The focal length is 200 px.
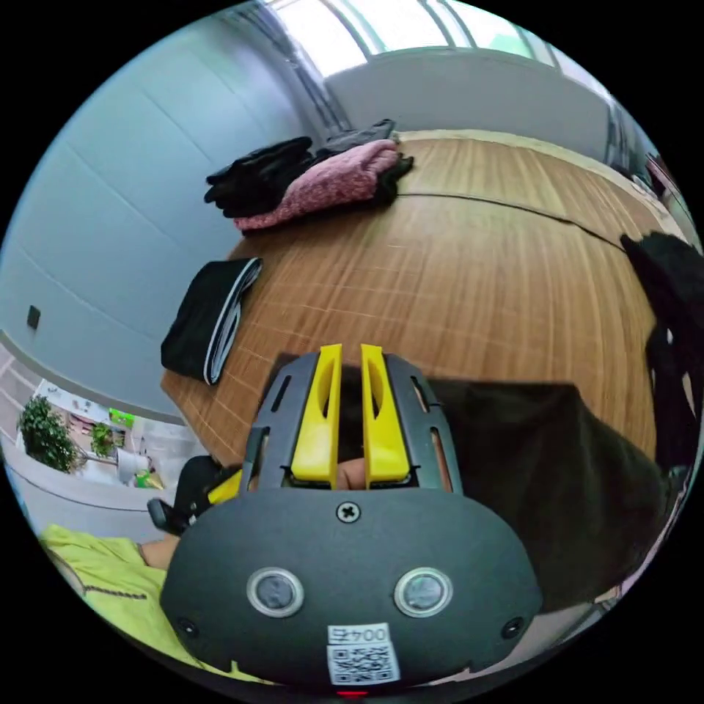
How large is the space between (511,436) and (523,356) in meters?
0.130

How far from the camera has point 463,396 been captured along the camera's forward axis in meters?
0.250

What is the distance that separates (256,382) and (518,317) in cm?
52.7

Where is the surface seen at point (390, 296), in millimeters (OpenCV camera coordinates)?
(69, -117, 375)

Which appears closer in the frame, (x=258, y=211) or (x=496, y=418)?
(x=496, y=418)

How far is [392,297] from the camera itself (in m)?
0.373

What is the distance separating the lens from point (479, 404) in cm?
23.4

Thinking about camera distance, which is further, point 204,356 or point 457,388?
point 204,356

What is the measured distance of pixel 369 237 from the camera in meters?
0.458

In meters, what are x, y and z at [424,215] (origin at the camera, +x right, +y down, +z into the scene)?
(0.175, -0.358, 0.424)

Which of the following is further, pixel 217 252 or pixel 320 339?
pixel 217 252

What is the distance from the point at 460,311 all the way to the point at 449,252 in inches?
5.69

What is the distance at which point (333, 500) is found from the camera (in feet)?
0.156

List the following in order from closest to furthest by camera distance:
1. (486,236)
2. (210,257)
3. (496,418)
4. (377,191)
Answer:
(496,418)
(486,236)
(377,191)
(210,257)

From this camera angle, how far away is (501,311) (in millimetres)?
284

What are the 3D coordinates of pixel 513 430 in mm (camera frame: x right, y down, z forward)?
(193, 87, 196)

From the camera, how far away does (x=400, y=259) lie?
39.9cm

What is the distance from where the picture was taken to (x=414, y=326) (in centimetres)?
33.5

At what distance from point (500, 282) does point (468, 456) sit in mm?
297

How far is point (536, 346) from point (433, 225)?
0.346 m

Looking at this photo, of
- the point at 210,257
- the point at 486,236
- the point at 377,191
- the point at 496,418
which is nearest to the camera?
the point at 496,418

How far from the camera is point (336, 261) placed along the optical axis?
1.539 ft

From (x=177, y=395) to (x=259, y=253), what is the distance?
1.943 feet
